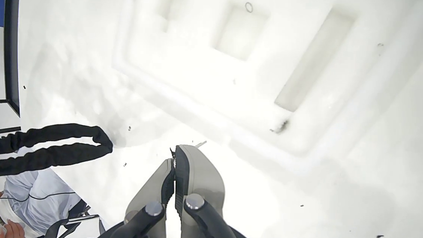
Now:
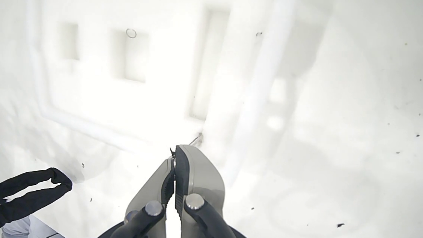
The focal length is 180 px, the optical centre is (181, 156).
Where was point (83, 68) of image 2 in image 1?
[179, 30]
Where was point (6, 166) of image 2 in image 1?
[37, 113]
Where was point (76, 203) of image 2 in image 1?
[106, 166]
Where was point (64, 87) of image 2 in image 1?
[149, 44]
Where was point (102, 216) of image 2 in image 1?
[131, 183]
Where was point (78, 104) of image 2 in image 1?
[159, 64]
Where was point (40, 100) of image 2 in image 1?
[116, 51]
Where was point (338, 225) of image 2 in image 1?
[378, 236]
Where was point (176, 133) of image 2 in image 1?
[262, 115]
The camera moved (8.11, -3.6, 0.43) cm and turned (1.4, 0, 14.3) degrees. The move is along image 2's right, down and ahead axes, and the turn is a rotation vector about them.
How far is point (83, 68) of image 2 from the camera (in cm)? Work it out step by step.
In image 1: (179, 30)
Lens distortion: small
Corrected for the turn = (179, 30) rotated by (-1.4, 0, -14.3) degrees = (149, 41)
Parallax in x = 149 - 83 = 66 px
Pixels from centre = 149 - 181 = -32 px
Depth = (focal length * move right - pixels from centre * move ahead) / parallax = (180 * 8.11 - (-32) * 0.43) / 66 = (1459.8 - (-13.76)) / 66 = 1473.56 / 66 = 22.3 cm
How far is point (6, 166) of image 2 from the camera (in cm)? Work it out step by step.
In image 1: (37, 113)
Lens distortion: too large to triangulate
Depth by eye ~ 51.0 cm
